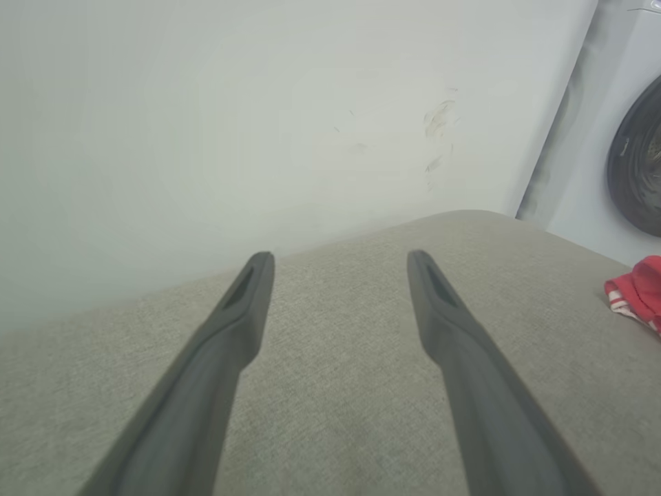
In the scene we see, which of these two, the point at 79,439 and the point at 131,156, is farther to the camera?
the point at 131,156

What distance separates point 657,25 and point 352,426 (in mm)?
1024

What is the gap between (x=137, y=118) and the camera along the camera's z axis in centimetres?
35.1

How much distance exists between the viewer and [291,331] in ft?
0.824

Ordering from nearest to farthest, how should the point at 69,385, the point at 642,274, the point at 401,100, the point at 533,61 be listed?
the point at 69,385 < the point at 642,274 < the point at 401,100 < the point at 533,61

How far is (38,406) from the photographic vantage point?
0.621 feet

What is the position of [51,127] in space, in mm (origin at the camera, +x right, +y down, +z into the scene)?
(-257, -112, 316)

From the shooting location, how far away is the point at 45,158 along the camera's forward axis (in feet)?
1.063

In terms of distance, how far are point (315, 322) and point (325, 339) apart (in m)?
0.020

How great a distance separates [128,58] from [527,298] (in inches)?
17.46

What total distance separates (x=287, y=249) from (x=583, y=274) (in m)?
0.398

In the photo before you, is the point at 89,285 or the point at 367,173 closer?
the point at 89,285

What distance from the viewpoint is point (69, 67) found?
0.995ft

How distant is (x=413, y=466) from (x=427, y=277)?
0.131 meters

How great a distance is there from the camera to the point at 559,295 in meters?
0.316

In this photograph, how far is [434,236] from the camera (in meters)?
0.415

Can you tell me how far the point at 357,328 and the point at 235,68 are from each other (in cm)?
31.9

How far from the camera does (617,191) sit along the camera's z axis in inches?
33.03

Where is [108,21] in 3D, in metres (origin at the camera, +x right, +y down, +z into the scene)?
(-0.201, -0.206, 0.304)

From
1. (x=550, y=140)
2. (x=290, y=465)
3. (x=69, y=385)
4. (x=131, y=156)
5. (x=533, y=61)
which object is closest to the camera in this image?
(x=290, y=465)

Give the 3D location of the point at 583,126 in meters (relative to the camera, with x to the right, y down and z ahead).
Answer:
(0.658, -0.317, 0.813)

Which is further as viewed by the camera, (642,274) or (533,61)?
(533,61)

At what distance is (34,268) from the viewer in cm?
35.8
